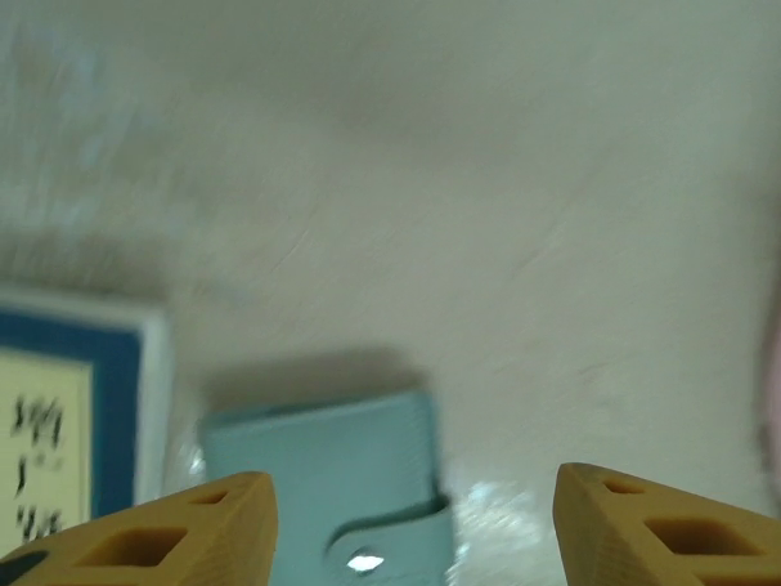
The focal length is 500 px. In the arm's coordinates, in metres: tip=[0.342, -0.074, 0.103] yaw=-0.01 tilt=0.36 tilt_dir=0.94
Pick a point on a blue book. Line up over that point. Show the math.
Blue book: pixel (58, 412)
Spot straight below the gripper: (358, 365)
Offset right in the image ≈ -0.088 m
Offset up in the image ≈ -0.003 m
Image right, in the arm's axes = (cos(yaw), sin(yaw)) = (cos(-0.01), sin(-0.01)) = (1.000, -0.010)
Image up, in the arm's axes = (-sin(yaw), cos(yaw)) = (0.010, 1.000)
Move = offset right × image right + offset up × image up = -0.088 × (1.000, -0.010) + (-0.003) × (0.010, 1.000) = (-0.088, -0.002) m
Goal = tip + move = (0.342, -0.074) + (-0.088, -0.002) = (0.254, -0.076) m
Distance to move = √((-0.088)² + (-0.002)²) = 0.088 m
Lined up before the move (within 0.02 m)? 0.088 ≥ 0.02, so no
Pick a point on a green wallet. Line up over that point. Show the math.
Green wallet: pixel (328, 495)
Spot straight below the gripper: (358, 365)
Offset right in the image ≈ -0.013 m
Offset up in the image ≈ -0.038 m
Image right, in the arm's axes = (cos(yaw), sin(yaw)) = (cos(-0.01), sin(-0.01)) = (1.000, -0.010)
Image up, in the arm's axes = (-sin(yaw), cos(yaw)) = (0.010, 1.000)
Move = offset right × image right + offset up × image up = -0.013 × (1.000, -0.010) + (-0.038) × (0.010, 1.000) = (-0.013, -0.038) m
Goal = tip + move = (0.342, -0.074) + (-0.013, -0.038) = (0.329, -0.112) m
Distance to move = √((-0.013)² + (-0.038)²) = 0.040 m
Lined up before the move (within 0.02 m)? 0.040 ≥ 0.02, so no
